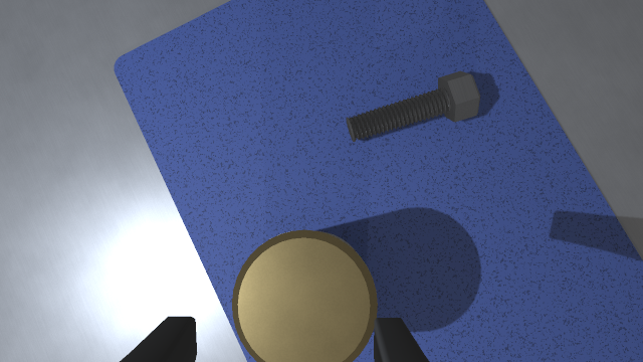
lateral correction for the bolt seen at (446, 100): right
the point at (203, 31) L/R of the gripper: left
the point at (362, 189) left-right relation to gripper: right
